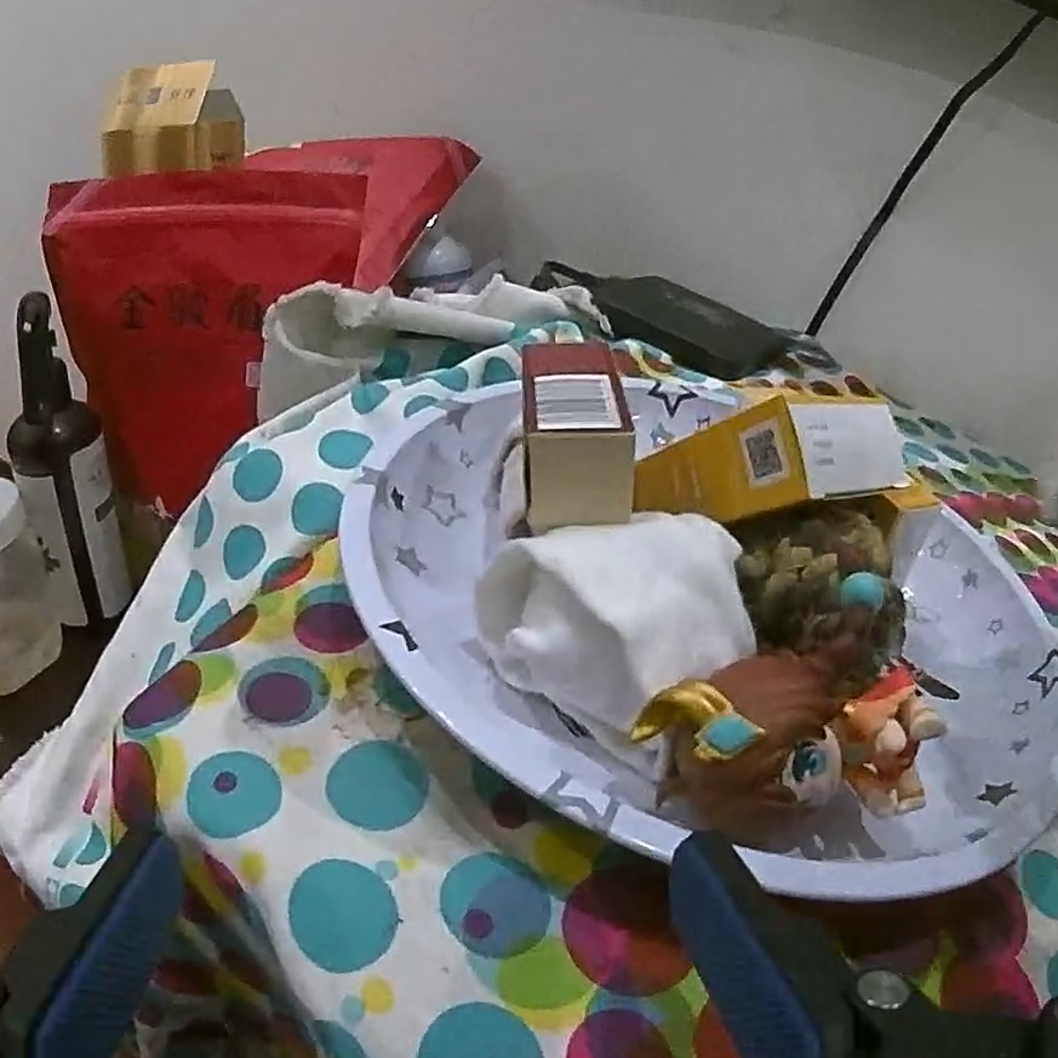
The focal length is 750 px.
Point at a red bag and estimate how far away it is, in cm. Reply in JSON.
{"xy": [206, 299], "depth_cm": 34.1}
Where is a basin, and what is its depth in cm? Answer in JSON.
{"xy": [424, 469], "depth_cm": 26.3}
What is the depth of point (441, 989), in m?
0.137
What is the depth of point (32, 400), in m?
0.332
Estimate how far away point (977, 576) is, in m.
0.236
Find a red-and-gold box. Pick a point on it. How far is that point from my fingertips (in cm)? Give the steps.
Where the fingertips would meet: at (422, 821), depth ~ 13.1 cm
Red-and-gold box: at (576, 439), depth ~ 18.1 cm
Ahead = object depth - fingertip depth = 18.1 - 13.1 = 5.0 cm
Right of the fingertips ~ 3.9 cm
Down from the fingertips ~ -8.2 cm
Total distance = sqrt(ahead**2 + right**2 + down**2) = sqrt(5.0**2 + 3.9**2 + (-8.2)**2) = 10.4 cm
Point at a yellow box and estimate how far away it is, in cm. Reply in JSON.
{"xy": [776, 451], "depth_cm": 18.5}
